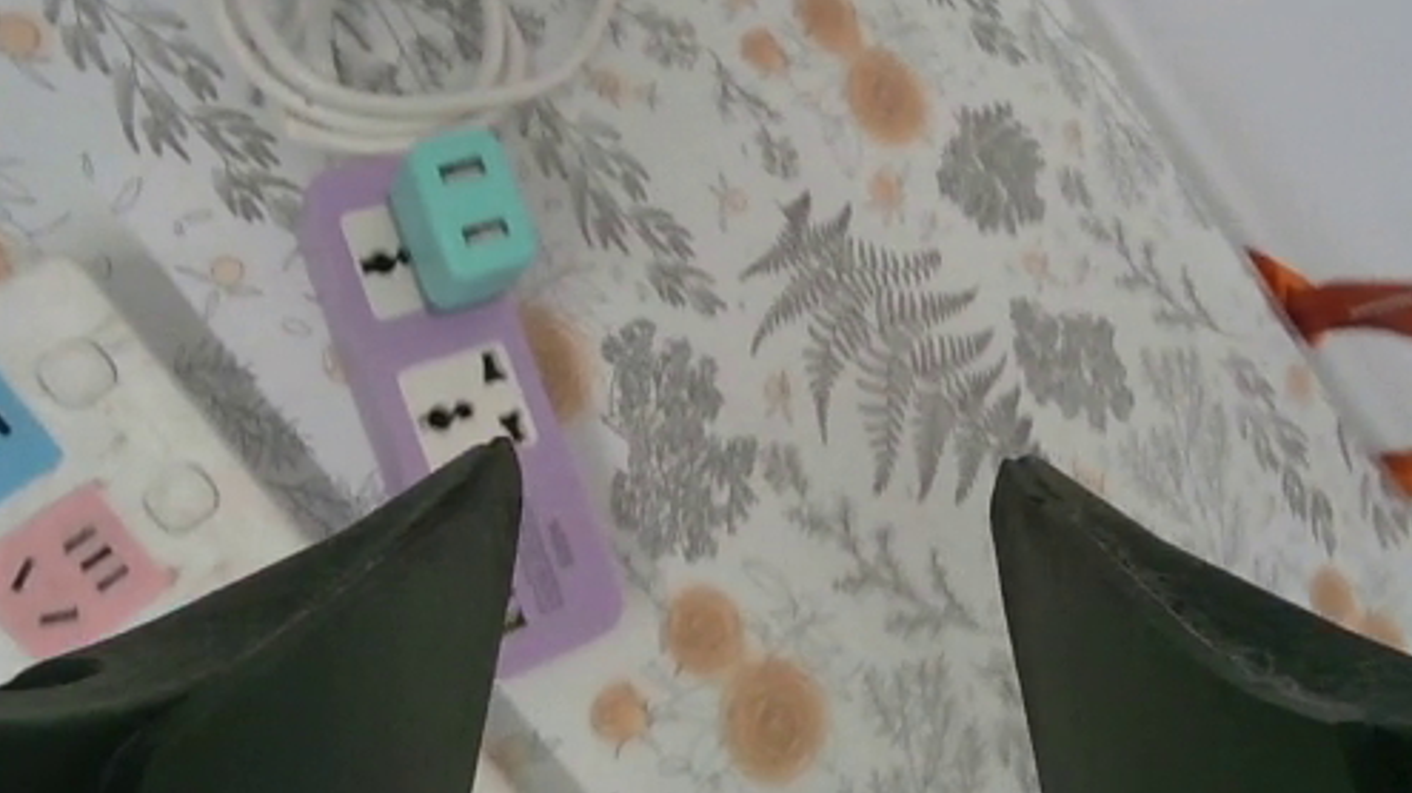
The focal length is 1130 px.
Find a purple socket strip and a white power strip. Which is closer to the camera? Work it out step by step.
Purple socket strip: at (440, 380), depth ≈ 33.3 cm
White power strip: at (49, 500), depth ≈ 28.1 cm
Depths: 28.1 < 33.3
Closer to the camera: white power strip
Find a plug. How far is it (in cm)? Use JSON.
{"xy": [460, 209], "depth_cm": 30.0}
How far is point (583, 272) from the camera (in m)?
0.39
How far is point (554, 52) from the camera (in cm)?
40.7
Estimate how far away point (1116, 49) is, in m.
0.56
